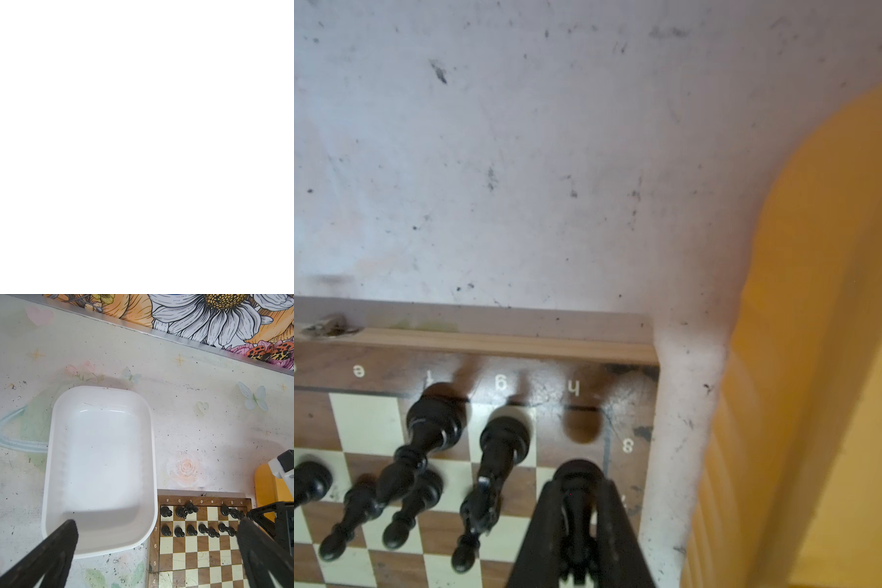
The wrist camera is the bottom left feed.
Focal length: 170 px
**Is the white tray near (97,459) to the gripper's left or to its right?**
Left

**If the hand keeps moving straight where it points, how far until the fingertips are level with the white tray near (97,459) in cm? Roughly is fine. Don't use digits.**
Twenty-one centimetres

